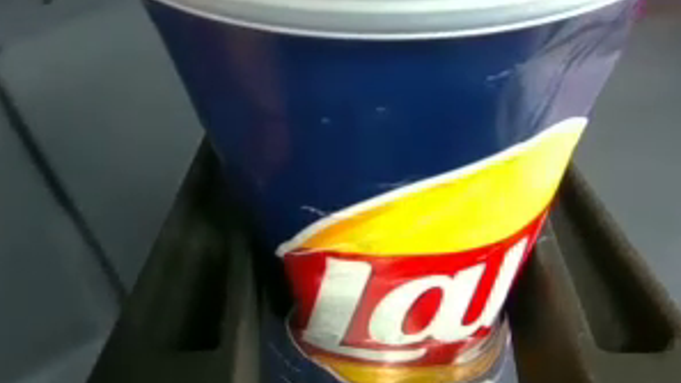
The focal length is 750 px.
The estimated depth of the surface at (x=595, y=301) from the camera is 91 mm.
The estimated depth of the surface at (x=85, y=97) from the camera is 328 mm.
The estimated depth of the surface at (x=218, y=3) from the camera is 65 mm.
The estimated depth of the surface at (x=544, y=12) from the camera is 63 mm.
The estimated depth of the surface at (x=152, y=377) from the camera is 77 mm.
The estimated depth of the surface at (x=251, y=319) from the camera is 90 mm.
